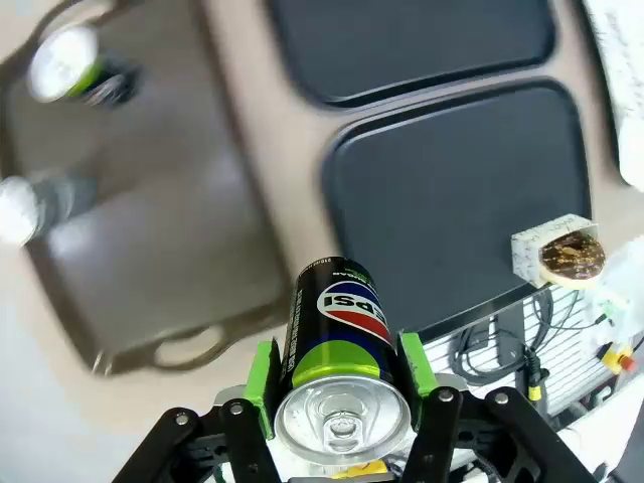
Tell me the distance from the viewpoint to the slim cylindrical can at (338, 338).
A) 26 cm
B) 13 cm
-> B
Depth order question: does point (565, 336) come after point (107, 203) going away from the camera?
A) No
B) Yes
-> B
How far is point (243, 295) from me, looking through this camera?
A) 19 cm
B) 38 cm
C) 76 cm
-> B
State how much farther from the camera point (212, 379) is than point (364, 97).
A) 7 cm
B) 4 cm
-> A
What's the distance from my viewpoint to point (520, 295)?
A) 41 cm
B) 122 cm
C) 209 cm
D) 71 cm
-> A
